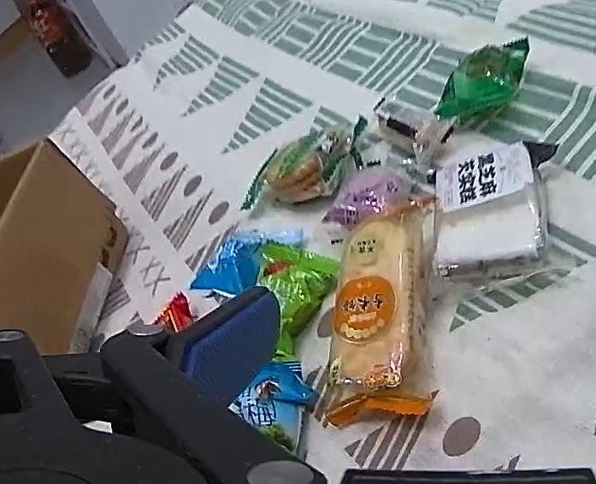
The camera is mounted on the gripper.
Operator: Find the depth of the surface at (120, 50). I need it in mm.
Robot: I'd say 1594 mm.
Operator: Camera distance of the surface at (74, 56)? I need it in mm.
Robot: Somewhere near 1873 mm.
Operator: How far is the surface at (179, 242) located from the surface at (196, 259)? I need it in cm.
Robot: I get 2.8 cm.
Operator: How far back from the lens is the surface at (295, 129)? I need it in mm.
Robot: Around 443 mm.
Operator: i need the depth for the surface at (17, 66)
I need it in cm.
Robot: About 226.3 cm.
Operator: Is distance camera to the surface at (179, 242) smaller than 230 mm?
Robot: Nope
